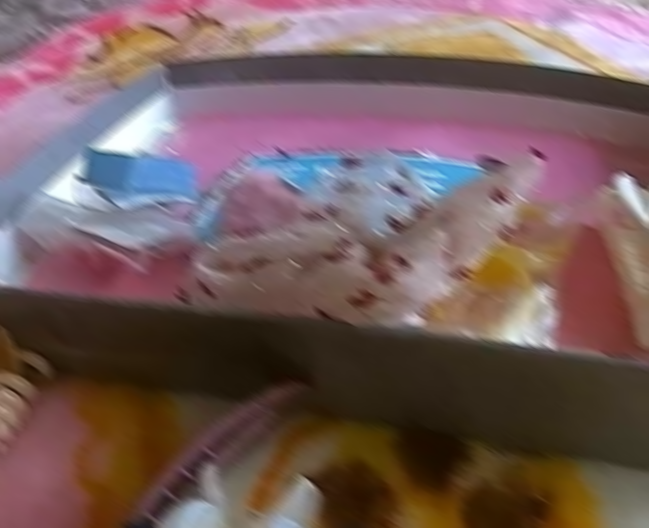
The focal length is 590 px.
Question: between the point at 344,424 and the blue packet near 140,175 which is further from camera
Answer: The blue packet near 140,175.

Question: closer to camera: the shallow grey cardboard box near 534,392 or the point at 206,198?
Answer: The shallow grey cardboard box near 534,392.

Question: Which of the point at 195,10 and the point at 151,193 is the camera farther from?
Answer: The point at 195,10.

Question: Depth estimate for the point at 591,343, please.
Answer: ~17.8cm.

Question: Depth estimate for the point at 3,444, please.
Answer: ~16.3cm.

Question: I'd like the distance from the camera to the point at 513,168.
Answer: ~16.5cm.

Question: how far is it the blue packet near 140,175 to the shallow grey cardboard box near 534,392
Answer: ~16.8cm.

